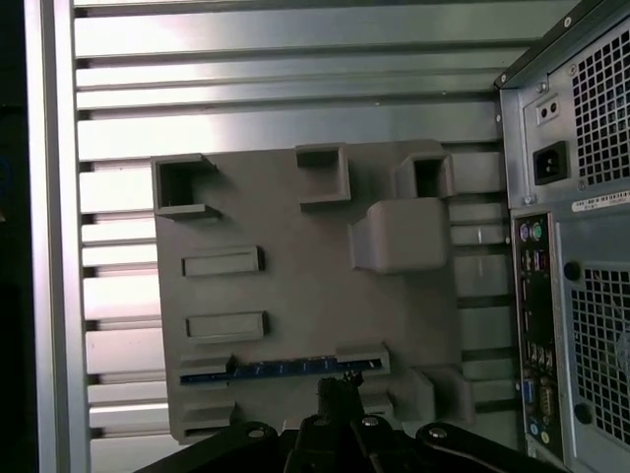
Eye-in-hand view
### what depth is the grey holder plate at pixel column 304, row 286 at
The depth is 285 mm.

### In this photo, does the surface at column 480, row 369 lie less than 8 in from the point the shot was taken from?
No

